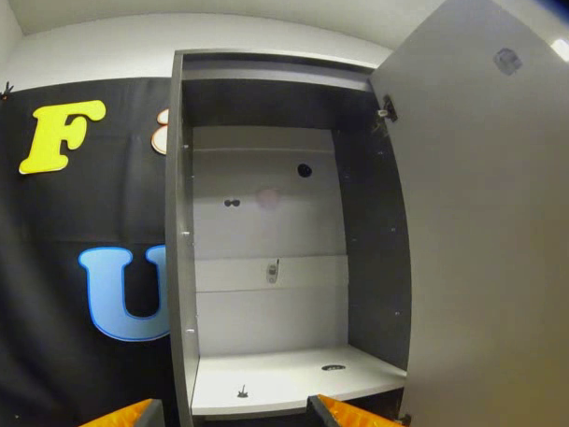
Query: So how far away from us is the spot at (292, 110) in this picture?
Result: Around 644 mm.
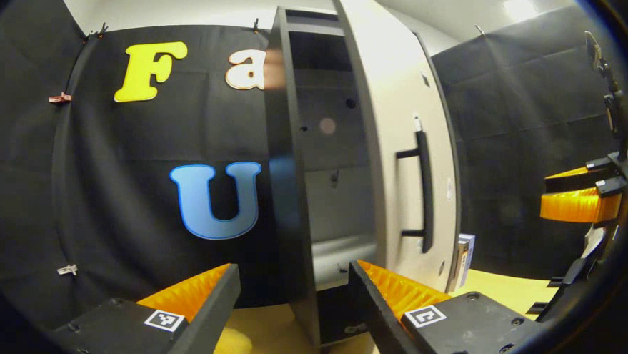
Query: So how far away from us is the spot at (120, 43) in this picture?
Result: Around 549 mm.
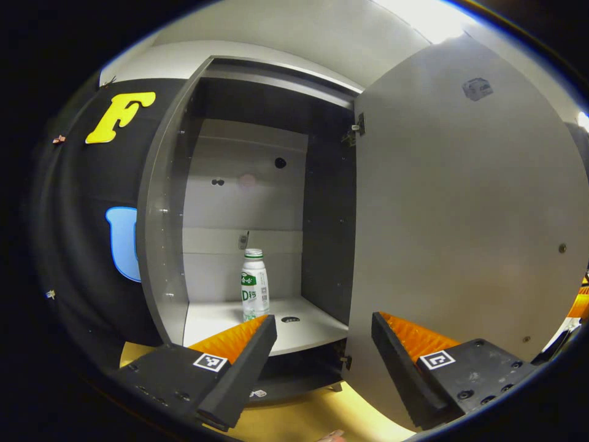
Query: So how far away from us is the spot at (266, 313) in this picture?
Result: Around 393 mm.
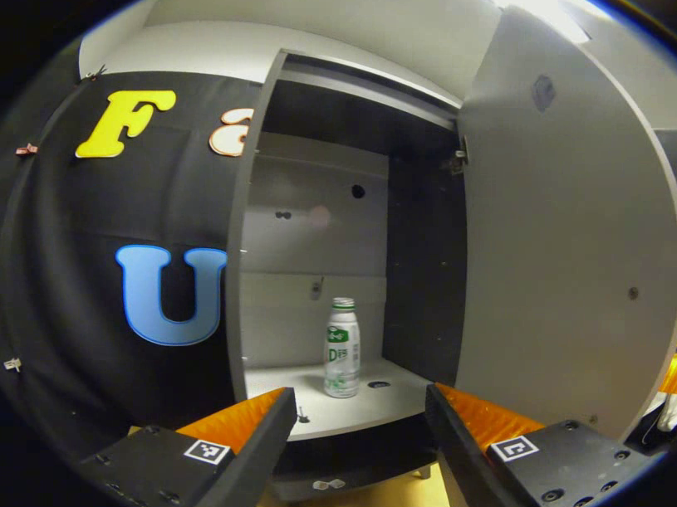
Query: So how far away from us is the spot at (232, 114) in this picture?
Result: Around 703 mm.
